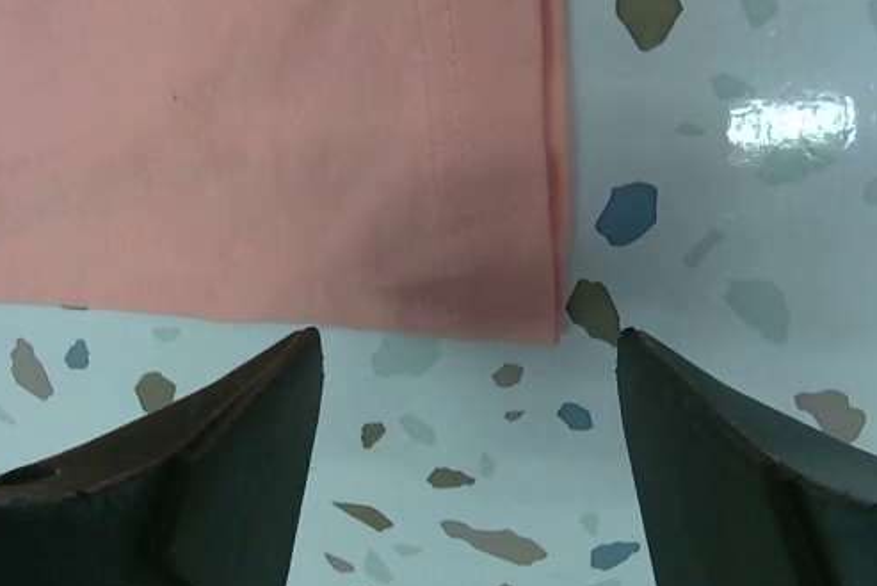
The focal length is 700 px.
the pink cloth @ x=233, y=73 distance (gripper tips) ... 3.1 in
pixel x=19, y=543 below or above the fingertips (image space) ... below
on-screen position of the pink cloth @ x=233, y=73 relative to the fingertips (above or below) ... above
